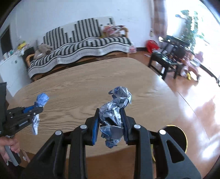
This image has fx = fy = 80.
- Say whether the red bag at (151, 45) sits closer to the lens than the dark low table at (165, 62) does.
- no
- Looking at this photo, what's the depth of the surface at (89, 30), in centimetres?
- 126.4 centimetres, roughly.
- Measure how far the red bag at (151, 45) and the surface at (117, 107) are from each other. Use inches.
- I'd say 94.2 inches.
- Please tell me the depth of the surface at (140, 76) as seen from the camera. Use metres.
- It's 0.395 metres away.
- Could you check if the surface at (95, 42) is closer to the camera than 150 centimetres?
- yes
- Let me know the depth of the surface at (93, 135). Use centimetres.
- The camera is 7.0 centimetres from the surface at (93, 135).
